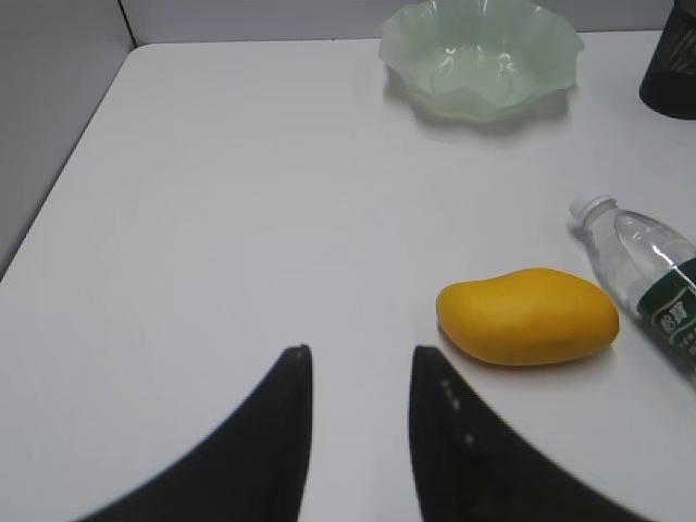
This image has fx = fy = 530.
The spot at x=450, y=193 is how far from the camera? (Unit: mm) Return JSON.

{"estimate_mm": 490}

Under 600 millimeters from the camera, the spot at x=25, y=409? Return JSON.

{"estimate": true}

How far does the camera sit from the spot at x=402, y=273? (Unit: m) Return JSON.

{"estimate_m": 0.431}

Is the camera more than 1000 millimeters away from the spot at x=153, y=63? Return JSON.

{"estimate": false}

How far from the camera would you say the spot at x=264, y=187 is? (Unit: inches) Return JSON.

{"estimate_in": 19.8}

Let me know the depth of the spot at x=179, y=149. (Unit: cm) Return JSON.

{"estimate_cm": 54.6}

